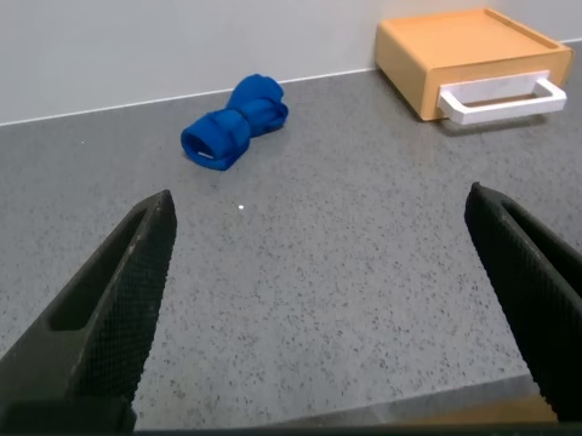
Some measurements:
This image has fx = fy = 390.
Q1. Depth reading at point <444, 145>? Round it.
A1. ~50 centimetres

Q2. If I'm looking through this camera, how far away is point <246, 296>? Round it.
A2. ~35 centimetres

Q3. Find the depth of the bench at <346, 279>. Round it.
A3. ~36 centimetres

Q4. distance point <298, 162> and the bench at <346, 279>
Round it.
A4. ~20 centimetres

